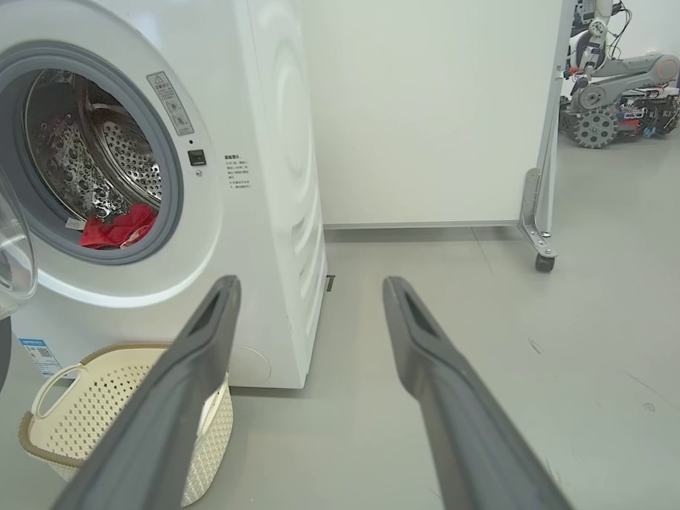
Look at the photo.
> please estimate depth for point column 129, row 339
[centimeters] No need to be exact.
64 cm
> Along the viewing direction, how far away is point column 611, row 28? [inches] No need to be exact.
82 in
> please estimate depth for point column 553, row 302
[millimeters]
949 mm
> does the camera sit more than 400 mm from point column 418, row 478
Yes
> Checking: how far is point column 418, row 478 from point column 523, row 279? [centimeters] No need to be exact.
67 cm
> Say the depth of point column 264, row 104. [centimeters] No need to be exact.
49 cm
